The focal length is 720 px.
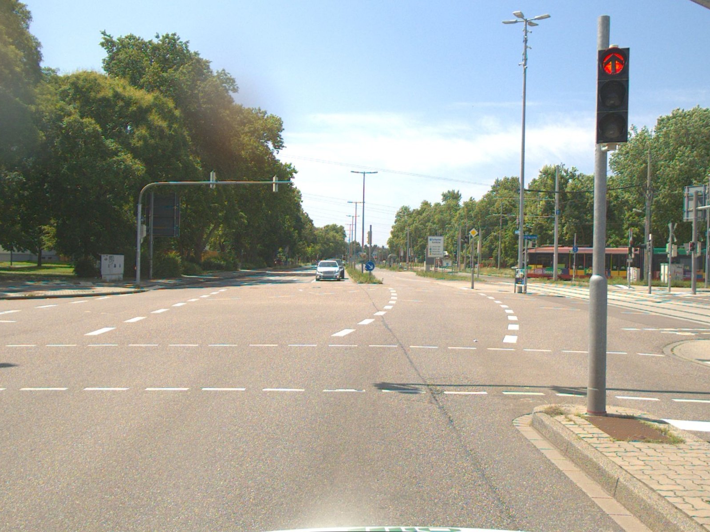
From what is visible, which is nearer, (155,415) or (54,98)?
(155,415)

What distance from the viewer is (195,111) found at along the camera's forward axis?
4821 centimetres

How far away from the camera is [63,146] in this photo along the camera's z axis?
38.1 m

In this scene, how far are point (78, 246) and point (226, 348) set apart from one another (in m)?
33.1

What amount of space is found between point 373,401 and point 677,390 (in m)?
4.15

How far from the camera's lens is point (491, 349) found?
12497 millimetres

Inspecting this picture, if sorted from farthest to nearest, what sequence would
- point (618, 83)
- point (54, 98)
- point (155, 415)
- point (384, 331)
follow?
point (54, 98)
point (384, 331)
point (155, 415)
point (618, 83)

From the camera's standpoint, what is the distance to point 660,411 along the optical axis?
7499 millimetres

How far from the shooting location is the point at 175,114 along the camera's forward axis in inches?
1709

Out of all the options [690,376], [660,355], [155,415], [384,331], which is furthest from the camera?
[384,331]

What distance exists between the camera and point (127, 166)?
38.1m

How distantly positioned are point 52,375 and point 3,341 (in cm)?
472

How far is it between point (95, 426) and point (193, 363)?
3.88 m

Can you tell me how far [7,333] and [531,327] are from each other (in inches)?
455

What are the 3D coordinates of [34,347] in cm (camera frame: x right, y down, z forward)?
(-540, 131, 1217)

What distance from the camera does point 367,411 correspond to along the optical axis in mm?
7295

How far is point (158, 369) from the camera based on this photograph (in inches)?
383

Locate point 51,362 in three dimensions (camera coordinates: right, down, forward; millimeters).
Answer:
(-4360, 1321, 10366)

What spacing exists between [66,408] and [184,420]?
142cm

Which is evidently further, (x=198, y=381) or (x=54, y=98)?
(x=54, y=98)

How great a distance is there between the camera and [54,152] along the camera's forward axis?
4679cm

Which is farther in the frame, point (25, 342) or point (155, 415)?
point (25, 342)

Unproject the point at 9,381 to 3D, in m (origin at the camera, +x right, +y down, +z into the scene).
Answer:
(-4.24, 1.36, 8.86)
